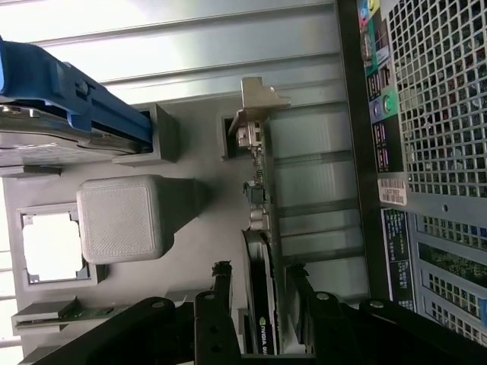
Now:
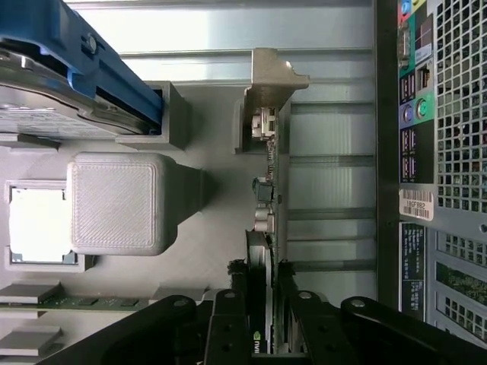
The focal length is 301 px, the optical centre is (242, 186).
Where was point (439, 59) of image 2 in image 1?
[395, 59]
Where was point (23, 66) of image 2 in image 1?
[31, 116]
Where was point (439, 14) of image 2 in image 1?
[391, 19]
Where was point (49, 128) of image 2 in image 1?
[51, 157]
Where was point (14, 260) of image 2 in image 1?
[32, 281]
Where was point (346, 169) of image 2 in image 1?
[328, 165]
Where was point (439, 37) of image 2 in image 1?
[393, 40]
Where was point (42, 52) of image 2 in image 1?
[46, 104]
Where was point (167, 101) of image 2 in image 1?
[154, 121]
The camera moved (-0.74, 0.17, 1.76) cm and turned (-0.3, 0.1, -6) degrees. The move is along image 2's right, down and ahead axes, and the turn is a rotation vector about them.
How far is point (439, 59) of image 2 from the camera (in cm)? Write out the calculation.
In image 1: (395, 59)
Lens distortion: small
Without the rotation = (395, 59) rotated by (0.3, -0.1, 6) degrees = (407, 74)
Parallax in x = 407 - 439 = -32 px
Pixels from centre = 407 - 242 = 165 px
Depth = (focal length × move right - pixels from centre × move ahead) / parallax = (301 × (-0.74) - 165 × 1.76) / (-32) = (-222.74 - 290.4) / (-32) = -513.14 / (-32) = 16.0 cm
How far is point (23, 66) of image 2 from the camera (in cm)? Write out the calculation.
In image 1: (31, 116)
Lens distortion: small
Without the rotation = (31, 116) rotated by (0.3, -0.1, 6) degrees = (38, 92)
Parallax in y = 92 - 66 = 26 px
Pixels from centre = 92 - 186 = -94 px
Depth = (focal length × move down - pixels from centre × move ahead) / parallax = (301 × 0.17 - (-94) × 1.76) / 26 = (51.17 - (-165.44)) / 26 = 216.61 / 26 = 8.3 cm
